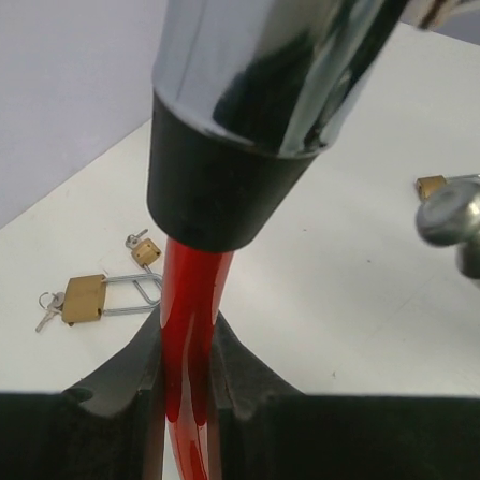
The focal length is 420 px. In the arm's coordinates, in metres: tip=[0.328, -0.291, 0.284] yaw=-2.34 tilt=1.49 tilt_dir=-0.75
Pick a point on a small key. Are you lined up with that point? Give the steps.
Small key: pixel (55, 306)
Going straight down, the gripper lands at: (256, 456)
Offset right in the picture ≈ -0.224 m
Offset up in the picture ≈ 0.174 m
Picture right, in the arm's axes = (cos(yaw), sin(yaw)) = (cos(-2.34), sin(-2.34)) = (-0.696, -0.718)
Picture up, in the arm's axes = (-sin(yaw), cos(yaw)) = (0.718, -0.696)
Move = offset right × picture right + offset up × picture up = -0.224 × (-0.696, -0.718) + 0.174 × (0.718, -0.696) = (0.281, 0.040) m
Target = tip + move = (0.328, -0.291) + (0.281, 0.040) = (0.609, -0.251) m
Distance to move = √(0.281² + 0.040²) = 0.284 m
Lined up (within 0.02 m)? 0.284 ≥ 0.02, so no
